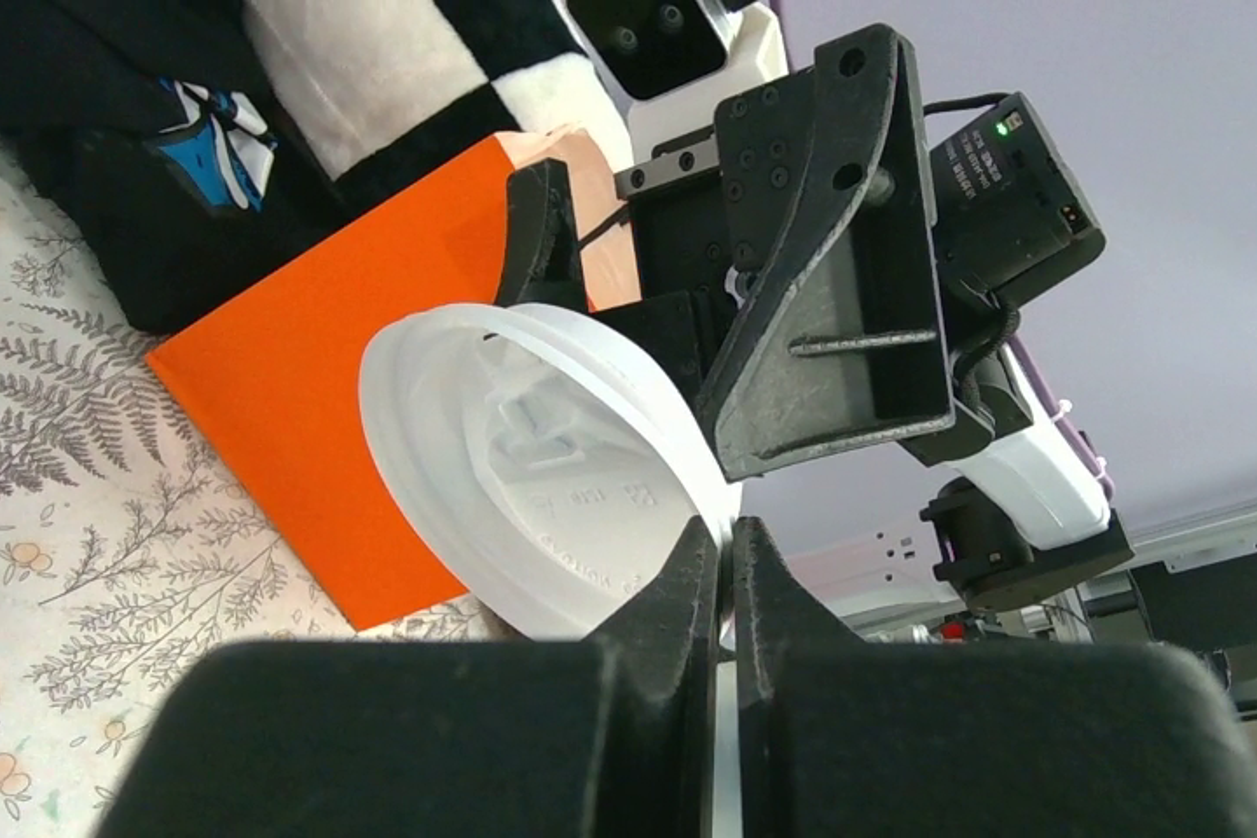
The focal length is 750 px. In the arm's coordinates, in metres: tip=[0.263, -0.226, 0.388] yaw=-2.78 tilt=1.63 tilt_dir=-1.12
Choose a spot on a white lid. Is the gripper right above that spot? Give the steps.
White lid: pixel (545, 461)
Going straight down, the gripper lands: left of the image
Error right in the image ~ -0.017 m (as if seen from straight overhead; perspective puts the point's pixel right of the landing spot)
Error up in the image ~ 0.020 m
Image right, in the arm's axes = (cos(yaw), sin(yaw)) = (cos(-2.78), sin(-2.78)) = (-0.935, -0.354)
Image up, in the arm's axes = (-sin(yaw), cos(yaw)) = (0.354, -0.935)
Move = error right * image right + error up * image up = -0.017 * (-0.935, -0.354) + 0.020 * (0.354, -0.935) = (0.023, -0.013) m
Target = tip + move = (0.263, -0.226) + (0.023, -0.013) = (0.286, -0.239) m
Distance to move = sqrt(0.023**2 + (-0.013)**2) = 0.026 m
Lined up (within 0.02 m)? 0.026 >= 0.02, so no
